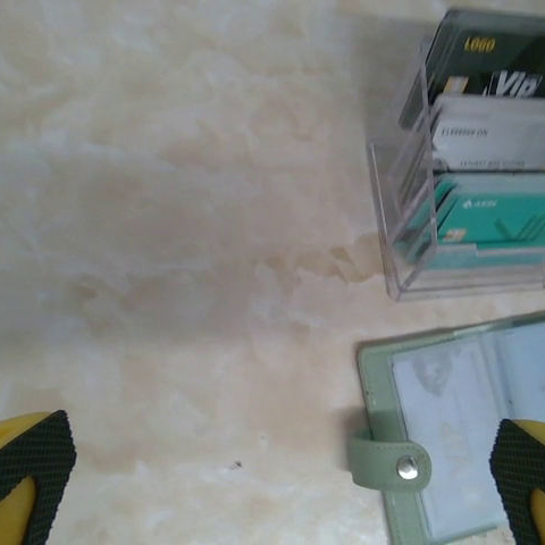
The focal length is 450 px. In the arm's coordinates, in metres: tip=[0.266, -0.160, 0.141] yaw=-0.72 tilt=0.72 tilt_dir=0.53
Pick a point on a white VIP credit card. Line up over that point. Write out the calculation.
White VIP credit card: pixel (483, 133)
Spot straight below the gripper: (211, 405)
Error right in the picture ≈ 0.117 m
Error up in the picture ≈ 0.126 m
Picture right, in the arm's axes = (cos(yaw), sin(yaw)) = (cos(-0.72), sin(-0.72)) = (0.752, -0.659)
Picture up, in the arm's axes = (-sin(yaw), cos(yaw)) = (0.659, 0.752)
Move = error right * picture right + error up * picture up = 0.117 * (0.752, -0.659) + 0.126 * (0.659, 0.752) = (0.171, 0.018) m
Target = tip + move = (0.266, -0.160) + (0.171, 0.018) = (0.437, -0.142) m
Length of the move = sqrt(0.171^2 + 0.018^2) = 0.172 m
Already lined up (within 0.02 m)? 0.172 >= 0.02, so no
